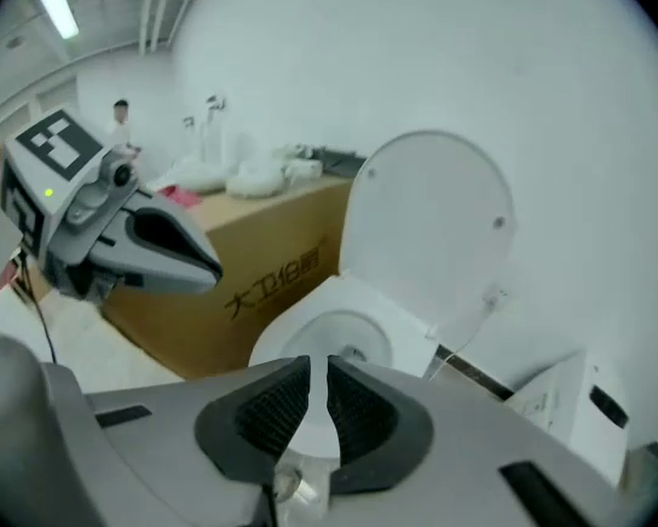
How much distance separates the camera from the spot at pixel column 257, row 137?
Around 38.3 in.
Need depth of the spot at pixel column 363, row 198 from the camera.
17.0 in or so.
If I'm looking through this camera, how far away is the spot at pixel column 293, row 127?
30.0 in or so.
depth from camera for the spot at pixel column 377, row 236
I'd estimate 17.8 in.
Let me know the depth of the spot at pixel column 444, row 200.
12.5 in or so.
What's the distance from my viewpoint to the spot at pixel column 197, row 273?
Roughly 5.1 in from the viewpoint.
